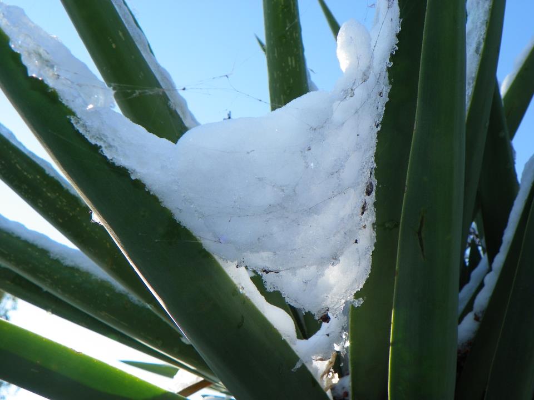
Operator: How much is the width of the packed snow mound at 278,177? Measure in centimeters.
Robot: Probably around 17.3 cm.
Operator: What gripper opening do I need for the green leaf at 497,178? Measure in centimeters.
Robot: That'd be about 4.3 cm.
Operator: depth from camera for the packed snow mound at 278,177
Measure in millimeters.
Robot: 570 mm, roughly.
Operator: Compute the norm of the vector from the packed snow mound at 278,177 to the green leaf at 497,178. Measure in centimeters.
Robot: Somewhere around 36.0 cm.
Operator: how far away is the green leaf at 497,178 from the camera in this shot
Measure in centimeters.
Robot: The green leaf at 497,178 sits about 82.2 cm away.
